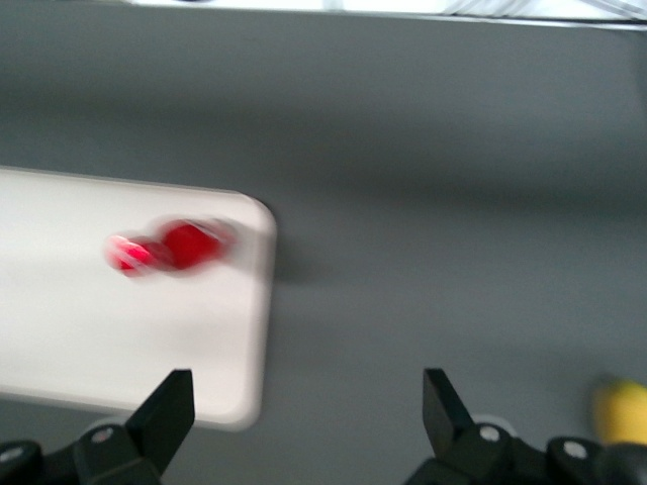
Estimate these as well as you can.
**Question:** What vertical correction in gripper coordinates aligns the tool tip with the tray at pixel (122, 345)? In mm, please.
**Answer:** Down by 105mm

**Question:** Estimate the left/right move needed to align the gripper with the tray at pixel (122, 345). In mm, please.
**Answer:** Left by 234mm

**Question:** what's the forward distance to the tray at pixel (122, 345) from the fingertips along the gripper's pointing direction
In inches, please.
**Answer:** 11.4in

